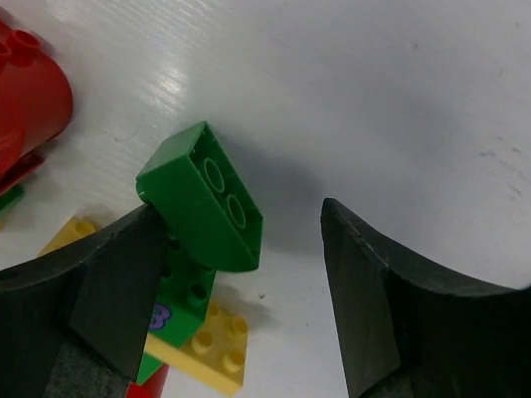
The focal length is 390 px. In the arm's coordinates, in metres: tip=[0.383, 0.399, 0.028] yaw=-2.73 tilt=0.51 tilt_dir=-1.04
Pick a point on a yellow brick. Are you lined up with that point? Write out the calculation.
Yellow brick: at (212, 357)
Going straight down, the gripper lands at: (244, 205)
Offset right in the image ≈ -0.013 m
Offset up in the image ≈ -0.061 m
Image right, in the arm's axes = (cos(yaw), sin(yaw)) = (cos(-2.73), sin(-2.73)) = (-0.916, -0.400)
Image up, in the arm's axes = (-sin(yaw), cos(yaw)) = (0.400, -0.916)
Move = offset right × image right + offset up × image up = -0.013 × (-0.916, -0.400) + (-0.061) × (0.400, -0.916) = (-0.012, 0.061) m
New position = tip + move = (0.383, 0.399) + (-0.012, 0.061) = (0.371, 0.460) m
Distance to move = √((-0.012)² + 0.061²) = 0.062 m
Lined up (within 0.02 m)? 0.062 ≥ 0.02, so no
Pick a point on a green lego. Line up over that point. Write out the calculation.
Green lego: at (189, 181)
Going straight down, the gripper lands at: (244, 205)
Offset right in the image ≈ -0.015 m
Offset up in the image ≈ 0.022 m
Image right, in the arm's axes = (cos(yaw), sin(yaw)) = (cos(-2.73), sin(-2.73)) = (-0.916, -0.400)
Image up, in the arm's axes = (-sin(yaw), cos(yaw)) = (0.400, -0.916)
Move = offset right × image right + offset up × image up = -0.015 × (-0.916, -0.400) + 0.022 × (0.400, -0.916) = (0.023, -0.014) m
New position = tip + move = (0.383, 0.399) + (0.023, -0.014) = (0.406, 0.385) m
Distance to move = √(0.023² + (-0.014)²) = 0.027 m
Lined up to begin with (within 0.02 m)? 0.027 ≥ 0.02, so no
